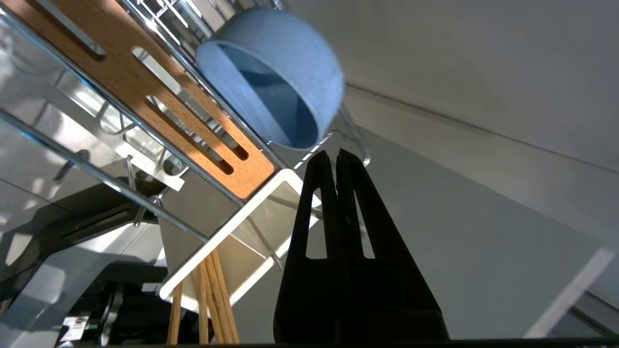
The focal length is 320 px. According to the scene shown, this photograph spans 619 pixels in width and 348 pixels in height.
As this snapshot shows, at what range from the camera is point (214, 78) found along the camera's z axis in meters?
0.236

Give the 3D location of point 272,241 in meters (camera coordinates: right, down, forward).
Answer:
(-0.037, 0.067, 0.327)

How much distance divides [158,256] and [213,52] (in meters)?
0.548

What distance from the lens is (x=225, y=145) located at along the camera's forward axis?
247mm

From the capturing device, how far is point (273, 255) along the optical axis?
0.319m

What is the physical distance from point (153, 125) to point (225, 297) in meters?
0.173

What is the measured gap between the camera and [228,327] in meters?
0.275

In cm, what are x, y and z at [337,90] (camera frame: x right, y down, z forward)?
(2.1, -6.3, 22.4)

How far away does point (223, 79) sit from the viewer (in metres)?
0.245

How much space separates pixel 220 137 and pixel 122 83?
74mm

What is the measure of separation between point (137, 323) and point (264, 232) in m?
0.539

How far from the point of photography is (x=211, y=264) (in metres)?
0.321

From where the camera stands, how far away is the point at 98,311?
0.628 metres

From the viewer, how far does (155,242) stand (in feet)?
2.065
